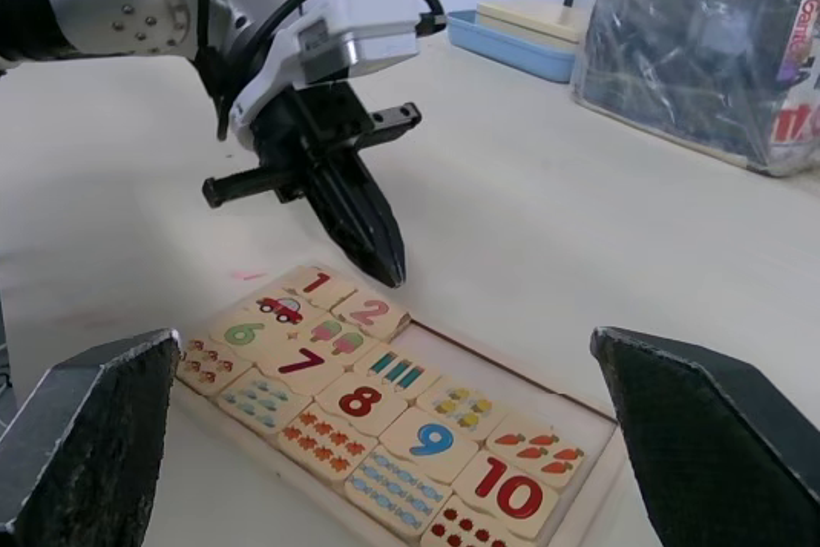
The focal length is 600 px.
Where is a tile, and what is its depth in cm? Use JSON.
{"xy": [468, 543], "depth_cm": 21.1}
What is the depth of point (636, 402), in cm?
8.9
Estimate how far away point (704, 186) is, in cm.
48.2
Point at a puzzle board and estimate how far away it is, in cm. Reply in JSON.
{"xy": [463, 466], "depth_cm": 23.9}
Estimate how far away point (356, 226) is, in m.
0.304
